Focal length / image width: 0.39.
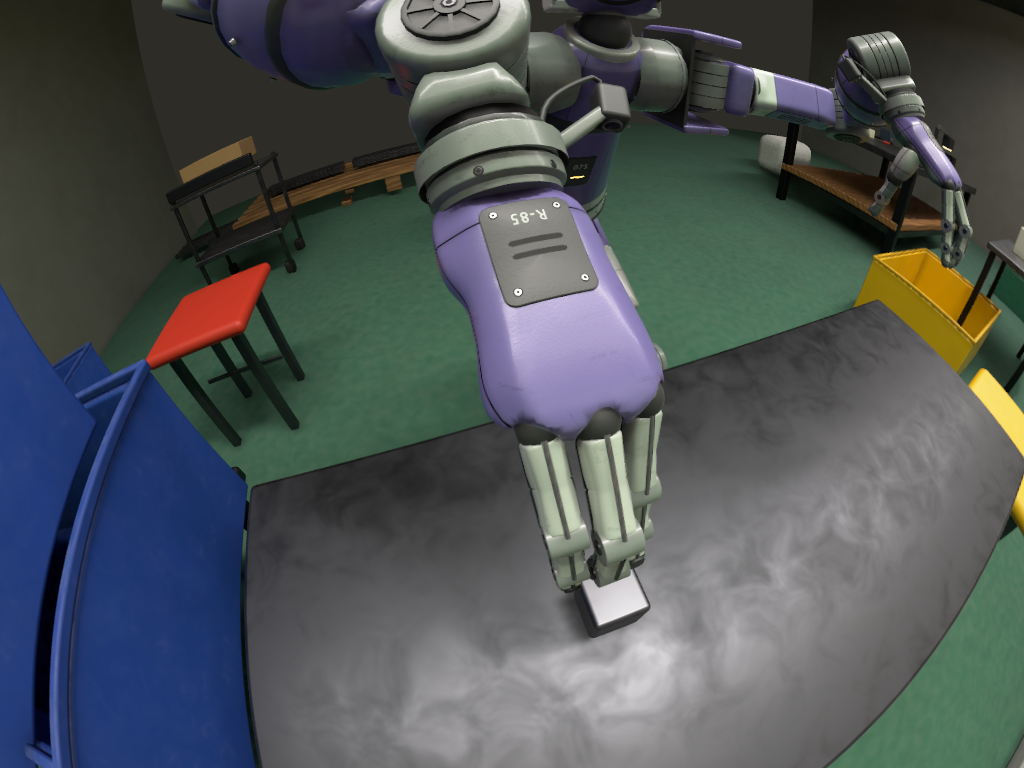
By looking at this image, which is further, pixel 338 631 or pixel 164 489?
pixel 164 489

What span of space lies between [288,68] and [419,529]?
415 millimetres

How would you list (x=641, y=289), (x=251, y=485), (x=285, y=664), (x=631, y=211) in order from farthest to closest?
(x=631, y=211) → (x=641, y=289) → (x=251, y=485) → (x=285, y=664)

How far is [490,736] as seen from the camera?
0.25m

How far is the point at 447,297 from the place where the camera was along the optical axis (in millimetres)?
1856

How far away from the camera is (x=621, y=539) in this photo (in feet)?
0.43

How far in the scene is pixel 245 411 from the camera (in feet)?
4.69

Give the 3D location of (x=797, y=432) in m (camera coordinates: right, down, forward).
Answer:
(0.383, 0.065, 0.434)

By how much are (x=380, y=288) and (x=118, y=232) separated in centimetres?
335.8

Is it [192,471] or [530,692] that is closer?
[530,692]

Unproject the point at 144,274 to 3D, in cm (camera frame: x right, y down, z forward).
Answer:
(-387.2, -115.4, 278.0)

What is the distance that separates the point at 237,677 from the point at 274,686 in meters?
0.20

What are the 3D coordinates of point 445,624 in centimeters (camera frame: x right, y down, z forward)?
(-6.3, 22.8, 32.5)

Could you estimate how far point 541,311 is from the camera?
128 mm

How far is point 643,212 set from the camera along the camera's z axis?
2480 mm

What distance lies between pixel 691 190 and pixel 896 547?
3.33 meters

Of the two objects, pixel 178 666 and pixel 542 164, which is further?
pixel 178 666

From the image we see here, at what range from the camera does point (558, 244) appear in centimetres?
13.3

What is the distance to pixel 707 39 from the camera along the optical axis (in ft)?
1.18

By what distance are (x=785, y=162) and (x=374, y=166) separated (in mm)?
3944

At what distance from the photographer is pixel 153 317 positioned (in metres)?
2.29

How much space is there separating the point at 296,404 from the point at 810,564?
1638 mm

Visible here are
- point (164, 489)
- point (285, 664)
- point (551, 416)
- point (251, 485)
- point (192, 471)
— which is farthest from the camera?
point (251, 485)
